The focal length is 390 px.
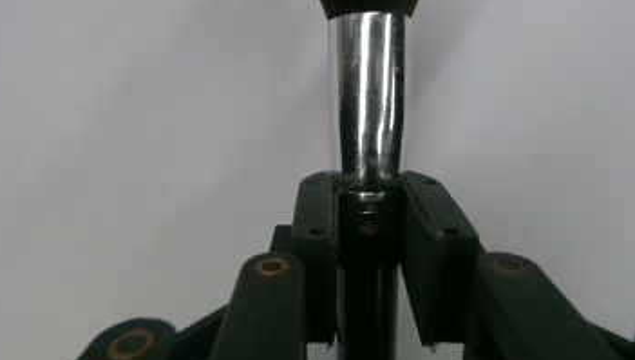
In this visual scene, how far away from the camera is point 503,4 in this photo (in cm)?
14.0

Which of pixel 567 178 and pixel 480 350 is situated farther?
pixel 567 178

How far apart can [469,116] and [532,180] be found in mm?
31

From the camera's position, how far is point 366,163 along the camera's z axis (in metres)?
0.080

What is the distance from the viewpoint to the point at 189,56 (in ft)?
0.491

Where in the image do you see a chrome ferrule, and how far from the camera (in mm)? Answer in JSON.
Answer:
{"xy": [366, 102], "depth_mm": 76}

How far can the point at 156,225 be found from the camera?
145mm

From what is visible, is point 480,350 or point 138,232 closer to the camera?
point 480,350

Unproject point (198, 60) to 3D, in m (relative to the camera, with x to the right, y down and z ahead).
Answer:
(-0.045, -0.045, 0.149)

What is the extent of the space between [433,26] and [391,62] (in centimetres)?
7.9

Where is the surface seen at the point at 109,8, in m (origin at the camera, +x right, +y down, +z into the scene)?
(-0.081, -0.067, 0.155)

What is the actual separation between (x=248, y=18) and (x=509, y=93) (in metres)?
0.099

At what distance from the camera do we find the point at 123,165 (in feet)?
0.486

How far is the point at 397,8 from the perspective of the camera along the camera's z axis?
0.074 metres

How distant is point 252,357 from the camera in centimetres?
5.1

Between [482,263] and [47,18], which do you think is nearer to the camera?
[482,263]

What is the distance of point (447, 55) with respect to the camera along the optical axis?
0.460 ft

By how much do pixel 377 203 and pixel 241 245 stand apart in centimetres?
7.3
